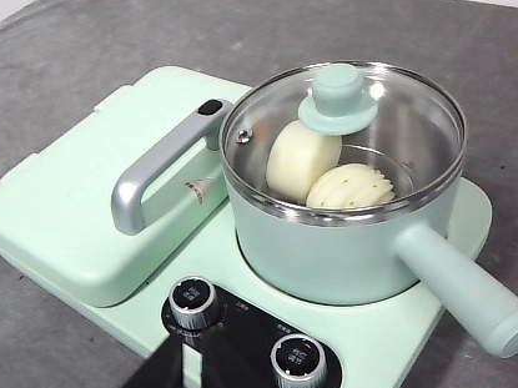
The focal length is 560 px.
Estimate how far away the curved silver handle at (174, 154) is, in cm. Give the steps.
Actual size ≈ 13.3 cm
Edges: (113, 221), (225, 100)
Size in the image = √((225 - 113)² + (221 - 100)²) = 165 px
Distance = focal length × actual size / size in the image = 560 × 13.3 / 165 = 45.1 cm
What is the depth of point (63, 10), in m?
0.938
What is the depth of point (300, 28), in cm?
75.9
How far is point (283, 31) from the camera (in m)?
0.758
